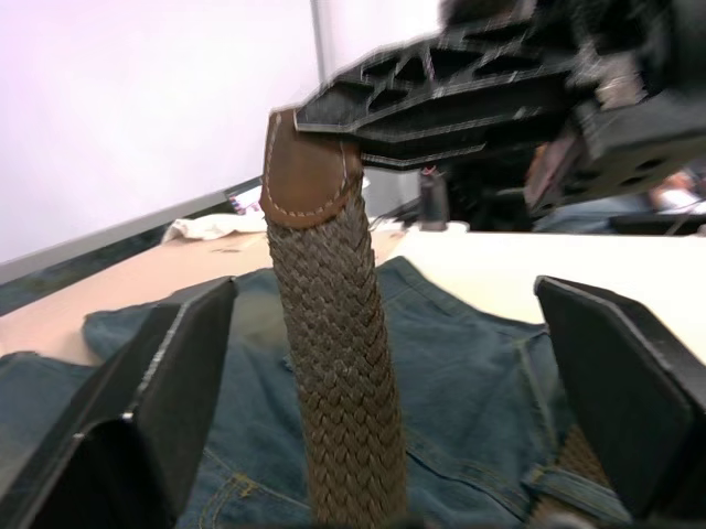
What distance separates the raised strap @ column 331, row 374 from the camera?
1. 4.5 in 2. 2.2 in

1

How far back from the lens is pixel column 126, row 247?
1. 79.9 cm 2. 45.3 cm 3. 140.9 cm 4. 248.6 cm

1

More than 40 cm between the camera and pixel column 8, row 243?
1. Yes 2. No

1

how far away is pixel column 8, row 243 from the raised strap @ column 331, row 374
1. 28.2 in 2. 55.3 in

1

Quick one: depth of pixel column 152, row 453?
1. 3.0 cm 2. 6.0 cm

2

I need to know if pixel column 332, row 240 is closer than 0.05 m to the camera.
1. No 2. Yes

1

